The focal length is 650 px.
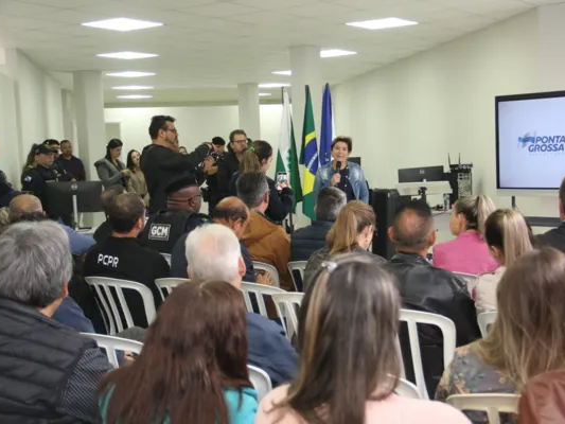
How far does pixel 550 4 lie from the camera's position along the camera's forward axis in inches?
255

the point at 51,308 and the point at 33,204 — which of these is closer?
the point at 51,308

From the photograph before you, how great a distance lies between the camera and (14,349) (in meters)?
1.37

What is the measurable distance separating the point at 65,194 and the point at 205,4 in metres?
2.26

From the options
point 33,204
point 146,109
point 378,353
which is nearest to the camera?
point 378,353

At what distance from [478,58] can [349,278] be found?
23.8 feet

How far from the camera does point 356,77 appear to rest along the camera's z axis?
491 inches

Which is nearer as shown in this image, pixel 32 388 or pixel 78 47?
pixel 32 388

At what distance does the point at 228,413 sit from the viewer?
1312 mm

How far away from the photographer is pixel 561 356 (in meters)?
1.37

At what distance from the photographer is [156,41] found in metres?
8.00

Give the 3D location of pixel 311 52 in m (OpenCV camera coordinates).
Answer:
(0.38, -2.11, 8.58)

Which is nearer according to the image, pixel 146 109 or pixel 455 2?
pixel 455 2

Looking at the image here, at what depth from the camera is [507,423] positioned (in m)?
1.39

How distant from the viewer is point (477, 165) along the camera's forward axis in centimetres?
800

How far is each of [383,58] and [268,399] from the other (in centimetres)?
946

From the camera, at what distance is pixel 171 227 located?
366 cm

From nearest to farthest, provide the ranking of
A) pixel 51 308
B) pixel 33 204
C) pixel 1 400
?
pixel 1 400 < pixel 51 308 < pixel 33 204

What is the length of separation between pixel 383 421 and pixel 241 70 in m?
10.3

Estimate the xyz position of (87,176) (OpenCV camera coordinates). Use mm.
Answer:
(-3056, -557, 10301)

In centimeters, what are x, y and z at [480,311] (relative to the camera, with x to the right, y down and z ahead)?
(70, 35, 228)

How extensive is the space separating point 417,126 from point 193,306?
886 centimetres

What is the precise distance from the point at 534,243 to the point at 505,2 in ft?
14.5
